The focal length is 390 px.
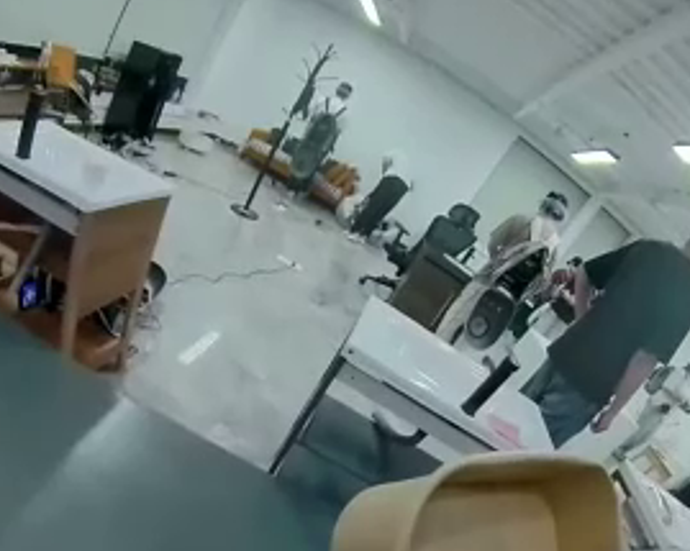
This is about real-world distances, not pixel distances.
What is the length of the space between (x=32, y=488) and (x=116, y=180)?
80.7cm

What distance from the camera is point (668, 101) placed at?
2574 mm

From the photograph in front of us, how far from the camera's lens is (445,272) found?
306.7 cm

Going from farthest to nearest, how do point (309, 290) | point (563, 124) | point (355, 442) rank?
point (563, 124), point (309, 290), point (355, 442)

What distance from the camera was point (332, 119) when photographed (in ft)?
16.488

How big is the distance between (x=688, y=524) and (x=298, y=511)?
64.14 inches

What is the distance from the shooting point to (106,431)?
33.76 inches

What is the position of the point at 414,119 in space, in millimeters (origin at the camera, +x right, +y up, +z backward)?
(872, 2109, -5288)

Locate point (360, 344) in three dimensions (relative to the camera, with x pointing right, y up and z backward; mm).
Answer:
(34, -155, -880)

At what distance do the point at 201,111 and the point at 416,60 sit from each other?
2.827 meters

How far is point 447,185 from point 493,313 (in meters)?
3.099

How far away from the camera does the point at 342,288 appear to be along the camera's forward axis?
348.5 cm

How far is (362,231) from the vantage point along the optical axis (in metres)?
5.011

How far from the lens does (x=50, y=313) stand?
1.327 m

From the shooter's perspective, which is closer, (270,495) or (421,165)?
(270,495)

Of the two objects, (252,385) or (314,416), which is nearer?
(314,416)

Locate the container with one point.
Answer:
(514, 524)

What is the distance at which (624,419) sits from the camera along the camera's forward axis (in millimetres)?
3202
